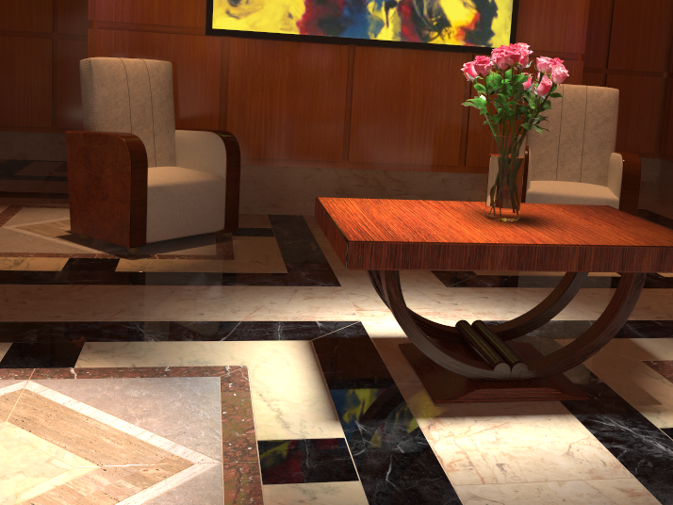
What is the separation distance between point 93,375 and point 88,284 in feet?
3.51

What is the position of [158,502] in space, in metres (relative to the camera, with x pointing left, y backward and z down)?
(0.41, -2.02, 0.58)

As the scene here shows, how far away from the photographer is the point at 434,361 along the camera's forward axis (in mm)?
2653

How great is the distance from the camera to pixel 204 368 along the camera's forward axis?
283 centimetres

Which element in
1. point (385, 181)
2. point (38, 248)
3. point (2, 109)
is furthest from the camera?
point (2, 109)

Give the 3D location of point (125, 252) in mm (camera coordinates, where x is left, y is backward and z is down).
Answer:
(1067, -4315, -6)

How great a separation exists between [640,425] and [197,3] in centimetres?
371

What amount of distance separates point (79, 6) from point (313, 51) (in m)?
2.80

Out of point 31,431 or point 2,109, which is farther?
point 2,109

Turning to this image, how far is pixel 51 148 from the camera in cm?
730

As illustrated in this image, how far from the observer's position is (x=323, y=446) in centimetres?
233

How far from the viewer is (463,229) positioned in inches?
103

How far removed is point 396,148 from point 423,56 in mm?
630

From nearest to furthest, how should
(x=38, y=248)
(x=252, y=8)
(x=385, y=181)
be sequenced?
(x=38, y=248) < (x=252, y=8) < (x=385, y=181)

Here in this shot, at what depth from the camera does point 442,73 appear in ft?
17.7

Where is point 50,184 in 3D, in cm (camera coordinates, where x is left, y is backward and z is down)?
(208, -616, -50)

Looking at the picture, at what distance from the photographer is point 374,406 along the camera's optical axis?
2597 mm

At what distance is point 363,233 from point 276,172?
3.01 meters

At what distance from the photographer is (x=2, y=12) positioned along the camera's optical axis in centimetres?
694

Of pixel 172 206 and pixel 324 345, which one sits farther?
pixel 172 206

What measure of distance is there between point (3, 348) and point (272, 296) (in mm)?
1141

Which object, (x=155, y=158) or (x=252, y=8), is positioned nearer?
(x=155, y=158)

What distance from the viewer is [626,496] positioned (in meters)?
2.13
